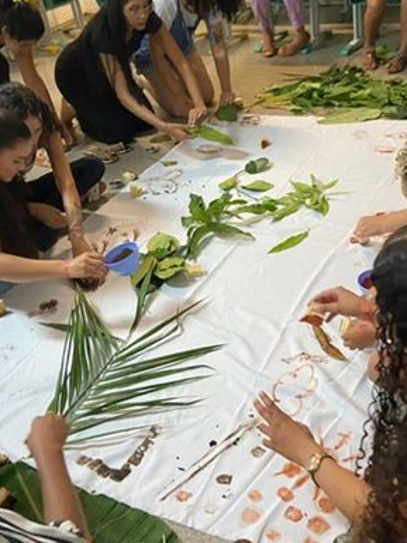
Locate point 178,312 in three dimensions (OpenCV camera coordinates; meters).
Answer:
(-0.08, 0.14, 2.30)

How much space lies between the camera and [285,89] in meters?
3.86

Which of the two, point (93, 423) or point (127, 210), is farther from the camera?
point (127, 210)

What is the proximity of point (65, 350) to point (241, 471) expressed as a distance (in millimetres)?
745

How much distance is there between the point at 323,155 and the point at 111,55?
1158 millimetres

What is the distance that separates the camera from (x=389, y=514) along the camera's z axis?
3.75 ft

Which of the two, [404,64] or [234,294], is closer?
[234,294]

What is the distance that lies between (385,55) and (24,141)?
2768 millimetres

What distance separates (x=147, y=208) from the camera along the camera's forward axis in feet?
9.68

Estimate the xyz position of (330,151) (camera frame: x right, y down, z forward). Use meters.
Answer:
(0.59, -0.56, 3.08)

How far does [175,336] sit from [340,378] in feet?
1.86

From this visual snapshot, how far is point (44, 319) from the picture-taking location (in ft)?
7.84

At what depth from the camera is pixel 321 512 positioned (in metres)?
1.60

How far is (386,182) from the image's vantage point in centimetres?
276

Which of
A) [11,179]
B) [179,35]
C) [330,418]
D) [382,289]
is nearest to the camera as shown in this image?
[382,289]

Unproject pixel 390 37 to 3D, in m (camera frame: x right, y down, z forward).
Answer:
(1.31, -1.63, 4.56)

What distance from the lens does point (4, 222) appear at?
231 cm

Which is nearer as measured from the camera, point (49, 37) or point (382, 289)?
point (382, 289)

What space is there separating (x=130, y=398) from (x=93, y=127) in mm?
2026

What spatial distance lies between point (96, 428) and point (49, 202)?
124cm

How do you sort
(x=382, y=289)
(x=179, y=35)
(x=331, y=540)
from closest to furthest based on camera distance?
(x=382, y=289) < (x=331, y=540) < (x=179, y=35)

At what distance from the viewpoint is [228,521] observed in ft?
5.33

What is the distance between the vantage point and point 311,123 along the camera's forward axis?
3385mm
